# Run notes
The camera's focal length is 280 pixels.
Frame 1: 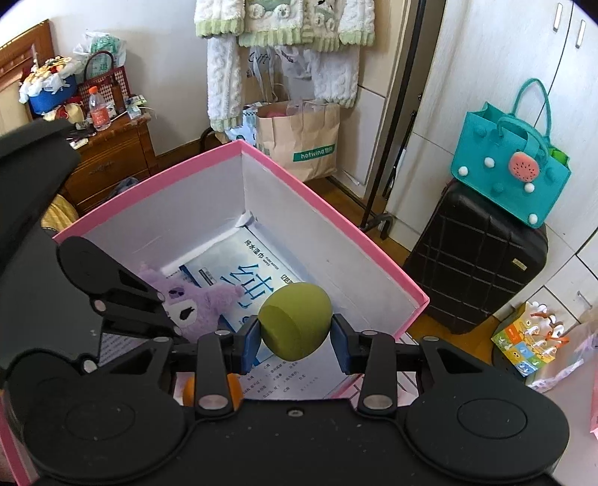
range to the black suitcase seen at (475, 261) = 65.8 cm.
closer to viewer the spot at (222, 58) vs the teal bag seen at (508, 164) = The teal bag seen at (508, 164).
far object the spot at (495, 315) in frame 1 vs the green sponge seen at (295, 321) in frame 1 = The spot at (495, 315) in frame 1.
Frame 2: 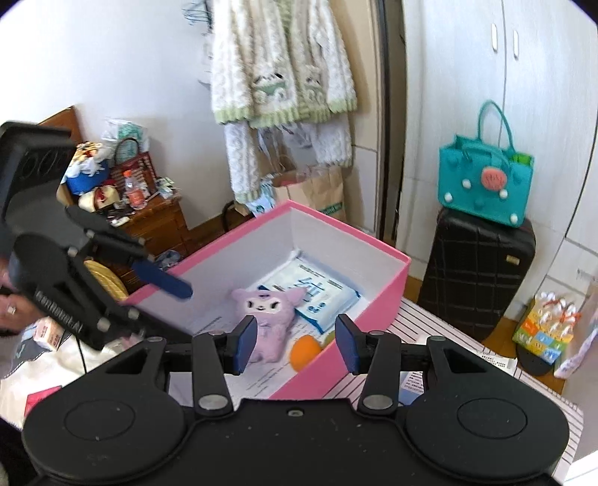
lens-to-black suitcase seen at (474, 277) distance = 78.4 cm.
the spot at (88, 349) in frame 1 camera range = 9.8 cm.
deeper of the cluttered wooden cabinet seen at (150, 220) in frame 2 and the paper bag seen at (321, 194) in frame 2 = The paper bag.
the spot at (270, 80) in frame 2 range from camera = 80.6 cm.
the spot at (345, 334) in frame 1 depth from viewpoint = 11.5 cm.
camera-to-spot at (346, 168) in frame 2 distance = 132.6 cm.
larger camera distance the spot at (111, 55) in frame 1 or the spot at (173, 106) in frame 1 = The spot at (173, 106) in frame 1.
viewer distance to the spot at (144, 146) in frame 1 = 87.9 cm.
